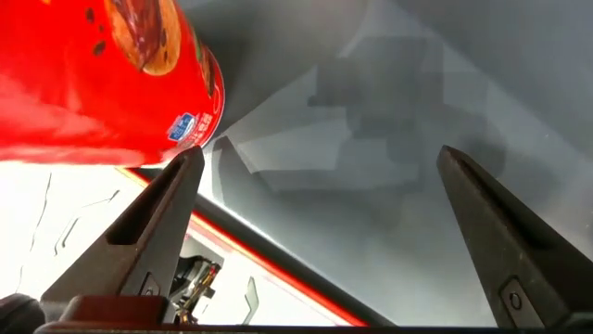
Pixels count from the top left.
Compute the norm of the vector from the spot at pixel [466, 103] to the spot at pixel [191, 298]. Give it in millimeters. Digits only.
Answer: 845
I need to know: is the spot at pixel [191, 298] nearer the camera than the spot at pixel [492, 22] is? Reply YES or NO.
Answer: NO
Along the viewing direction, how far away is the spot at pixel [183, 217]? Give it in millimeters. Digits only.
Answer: 106
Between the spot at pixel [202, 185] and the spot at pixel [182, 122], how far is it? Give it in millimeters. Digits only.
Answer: 47
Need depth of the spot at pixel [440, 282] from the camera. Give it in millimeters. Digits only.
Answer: 163
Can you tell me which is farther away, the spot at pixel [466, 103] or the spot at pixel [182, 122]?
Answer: spot at pixel [466, 103]
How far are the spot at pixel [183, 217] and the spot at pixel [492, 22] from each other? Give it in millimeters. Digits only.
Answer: 184
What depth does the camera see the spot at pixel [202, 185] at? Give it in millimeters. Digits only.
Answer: 148
